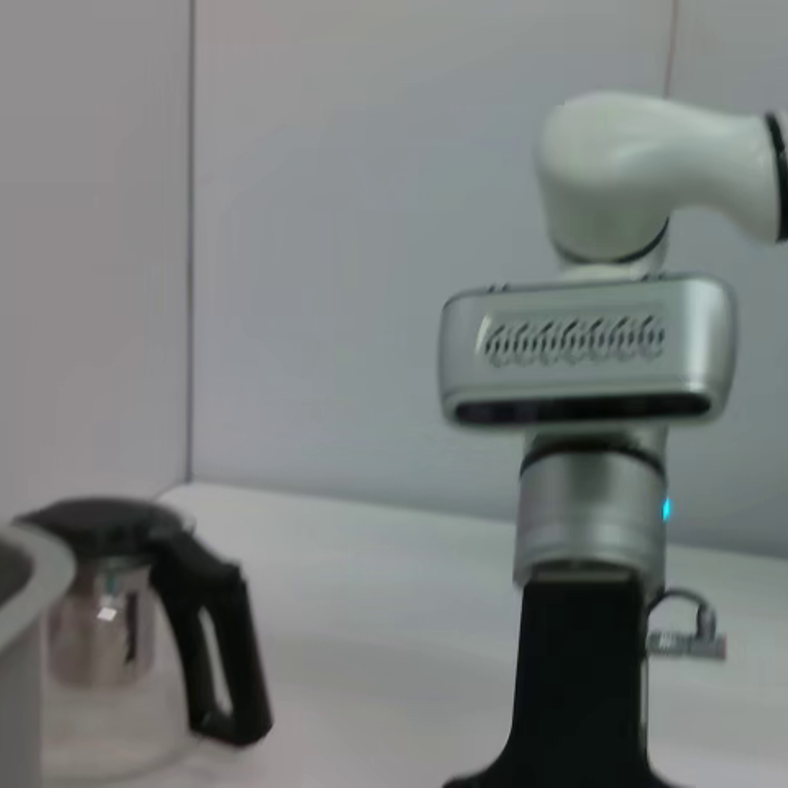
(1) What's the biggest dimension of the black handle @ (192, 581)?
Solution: 0.11 m.
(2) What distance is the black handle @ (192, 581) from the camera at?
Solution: 0.46 m.
